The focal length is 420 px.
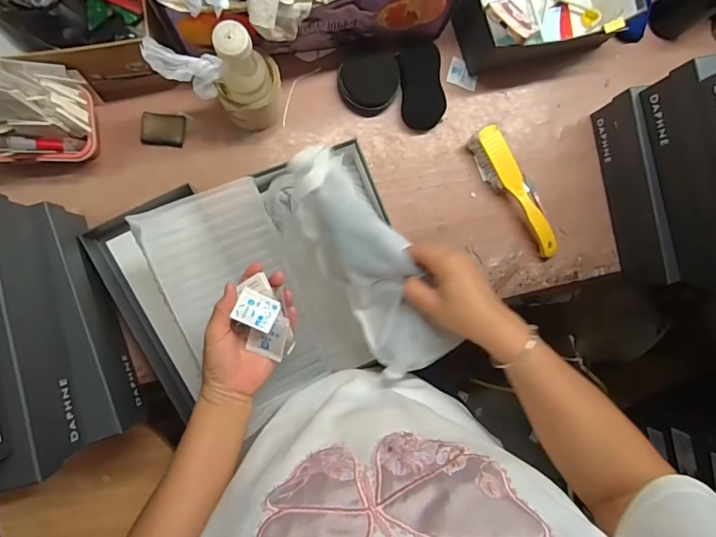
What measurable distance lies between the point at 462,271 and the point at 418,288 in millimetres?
48

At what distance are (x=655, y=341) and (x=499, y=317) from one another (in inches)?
39.18

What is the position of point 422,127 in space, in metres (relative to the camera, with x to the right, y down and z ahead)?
(0.103, -0.225, 0.668)

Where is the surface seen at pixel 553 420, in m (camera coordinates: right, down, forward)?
(0.186, 0.144, 0.397)

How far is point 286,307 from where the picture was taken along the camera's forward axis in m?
0.458

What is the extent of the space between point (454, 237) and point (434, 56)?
0.930 feet

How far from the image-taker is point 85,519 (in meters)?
0.685

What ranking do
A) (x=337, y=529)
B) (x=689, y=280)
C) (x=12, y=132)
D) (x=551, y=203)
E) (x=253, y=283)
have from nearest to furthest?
(x=337, y=529) < (x=253, y=283) < (x=12, y=132) < (x=689, y=280) < (x=551, y=203)

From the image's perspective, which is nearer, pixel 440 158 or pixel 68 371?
pixel 68 371

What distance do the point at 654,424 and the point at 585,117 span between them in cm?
94.3

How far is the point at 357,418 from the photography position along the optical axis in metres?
0.399

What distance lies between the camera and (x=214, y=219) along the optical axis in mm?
521

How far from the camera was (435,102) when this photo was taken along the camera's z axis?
0.654 m

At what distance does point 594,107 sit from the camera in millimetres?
699

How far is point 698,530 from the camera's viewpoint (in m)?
0.258

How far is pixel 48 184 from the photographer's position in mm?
605

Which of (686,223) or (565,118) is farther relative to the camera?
(565,118)

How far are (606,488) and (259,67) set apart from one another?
58.7 cm

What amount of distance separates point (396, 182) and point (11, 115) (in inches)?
19.88

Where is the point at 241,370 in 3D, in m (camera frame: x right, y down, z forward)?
(-0.124, 0.109, 0.459)

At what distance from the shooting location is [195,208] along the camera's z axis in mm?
513

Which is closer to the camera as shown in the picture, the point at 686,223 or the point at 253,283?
the point at 253,283

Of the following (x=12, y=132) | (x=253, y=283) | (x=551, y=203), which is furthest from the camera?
(x=551, y=203)
